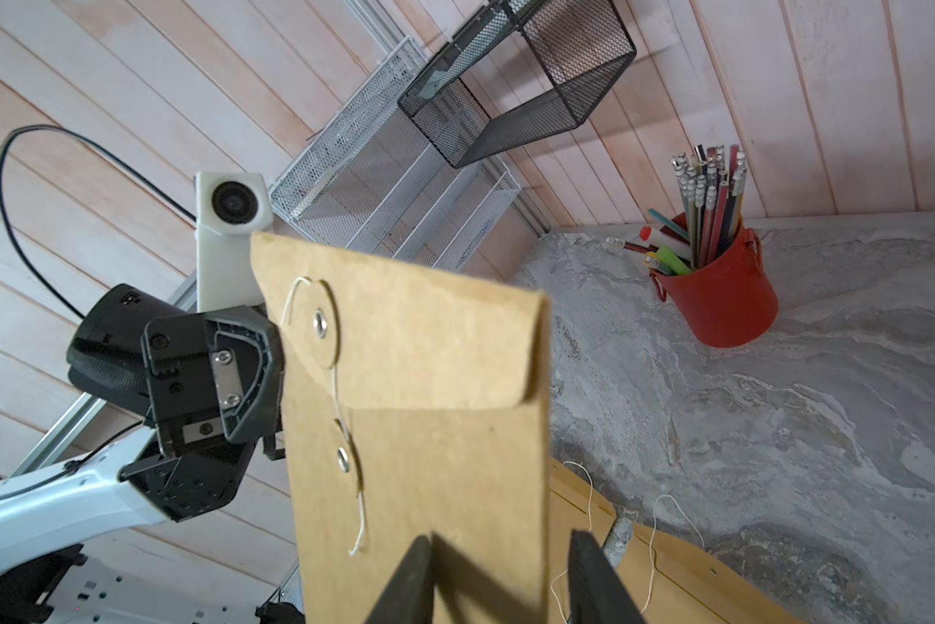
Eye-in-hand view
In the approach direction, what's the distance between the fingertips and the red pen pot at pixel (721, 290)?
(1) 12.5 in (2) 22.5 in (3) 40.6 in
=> (1) 12.5 in
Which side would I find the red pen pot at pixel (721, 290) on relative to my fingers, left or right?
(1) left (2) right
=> (2) right
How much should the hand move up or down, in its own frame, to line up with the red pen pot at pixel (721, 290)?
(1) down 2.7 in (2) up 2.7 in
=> (1) down 2.7 in
